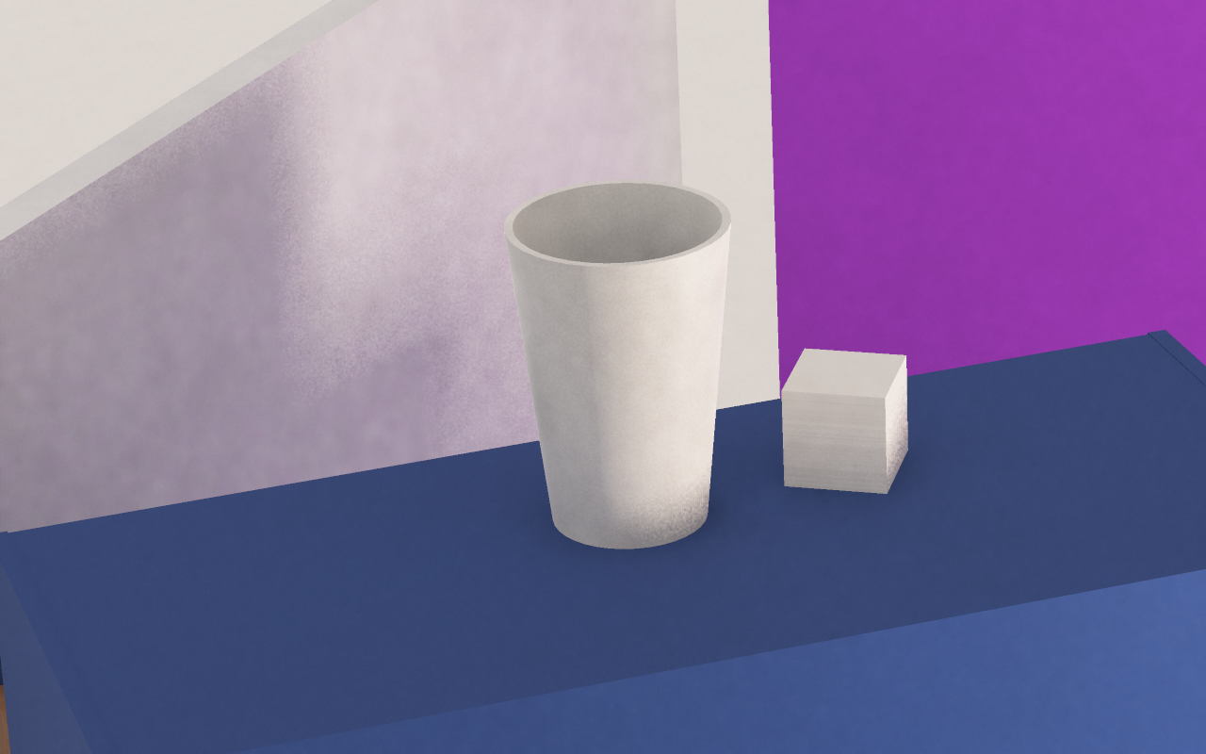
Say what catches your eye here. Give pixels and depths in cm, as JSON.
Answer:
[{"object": "cup", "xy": [623, 352], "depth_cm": 163.0}]

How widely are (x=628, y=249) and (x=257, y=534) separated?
16.6cm

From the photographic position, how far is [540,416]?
5.462 ft

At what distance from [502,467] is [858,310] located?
0.682m

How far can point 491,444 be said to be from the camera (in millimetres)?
2295

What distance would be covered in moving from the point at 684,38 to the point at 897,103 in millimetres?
3888

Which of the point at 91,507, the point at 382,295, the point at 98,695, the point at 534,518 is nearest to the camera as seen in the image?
the point at 98,695

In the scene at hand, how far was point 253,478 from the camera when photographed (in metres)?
2.097

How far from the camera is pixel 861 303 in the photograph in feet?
7.849

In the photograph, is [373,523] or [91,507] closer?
[373,523]

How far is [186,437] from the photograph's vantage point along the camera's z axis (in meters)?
2.041

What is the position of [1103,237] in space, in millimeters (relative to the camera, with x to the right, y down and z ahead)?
(243, -67, 2312)

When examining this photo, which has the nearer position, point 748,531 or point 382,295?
point 748,531

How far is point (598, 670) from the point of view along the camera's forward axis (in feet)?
5.208

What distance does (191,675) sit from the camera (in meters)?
1.597

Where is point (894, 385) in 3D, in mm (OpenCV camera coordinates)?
(104, 3, 1701)

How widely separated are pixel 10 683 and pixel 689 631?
0.854ft

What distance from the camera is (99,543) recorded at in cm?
169.2
